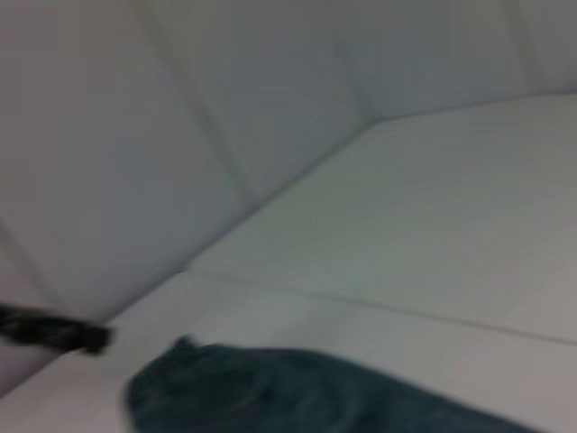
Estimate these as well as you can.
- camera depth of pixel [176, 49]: 780mm.
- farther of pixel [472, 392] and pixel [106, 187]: Pixel [106, 187].
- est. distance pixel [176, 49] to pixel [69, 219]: 280mm.
